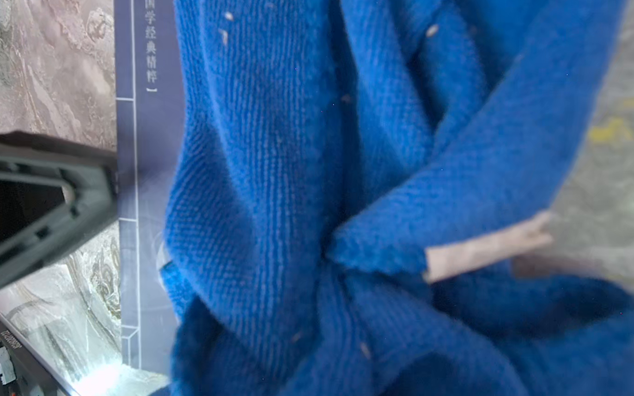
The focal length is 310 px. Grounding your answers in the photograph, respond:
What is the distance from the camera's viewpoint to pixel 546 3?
0.206ft

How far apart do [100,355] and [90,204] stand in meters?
0.146

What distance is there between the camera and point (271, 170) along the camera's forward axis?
2.63 inches

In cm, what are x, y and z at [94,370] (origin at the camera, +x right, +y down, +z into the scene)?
(-15.6, 11.2, 21.5)

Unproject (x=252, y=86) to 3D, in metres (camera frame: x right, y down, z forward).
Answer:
(-0.015, -0.023, 0.067)

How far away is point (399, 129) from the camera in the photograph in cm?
6.5

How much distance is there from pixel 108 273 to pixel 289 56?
0.604 feet

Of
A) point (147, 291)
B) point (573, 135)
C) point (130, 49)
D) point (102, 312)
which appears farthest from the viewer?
point (102, 312)

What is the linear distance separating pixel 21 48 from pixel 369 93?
280 mm

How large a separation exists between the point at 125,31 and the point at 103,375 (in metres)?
0.209

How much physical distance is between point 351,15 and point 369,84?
0.046ft

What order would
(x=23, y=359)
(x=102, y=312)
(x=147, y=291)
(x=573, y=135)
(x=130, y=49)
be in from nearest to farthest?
(x=573, y=135) → (x=130, y=49) → (x=147, y=291) → (x=102, y=312) → (x=23, y=359)

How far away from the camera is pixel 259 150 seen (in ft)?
0.220

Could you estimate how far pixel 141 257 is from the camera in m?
0.132

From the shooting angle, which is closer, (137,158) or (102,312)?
(137,158)

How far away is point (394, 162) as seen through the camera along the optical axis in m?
0.068

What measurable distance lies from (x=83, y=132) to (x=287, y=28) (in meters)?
0.177

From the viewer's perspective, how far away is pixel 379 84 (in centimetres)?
6.5

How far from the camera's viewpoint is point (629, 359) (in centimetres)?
7.1

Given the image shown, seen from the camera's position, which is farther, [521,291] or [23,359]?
[23,359]

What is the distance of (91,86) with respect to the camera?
0.169 meters

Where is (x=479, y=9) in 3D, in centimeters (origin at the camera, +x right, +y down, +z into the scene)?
(3.4, -3.7, 6.6)

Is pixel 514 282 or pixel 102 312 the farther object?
pixel 102 312
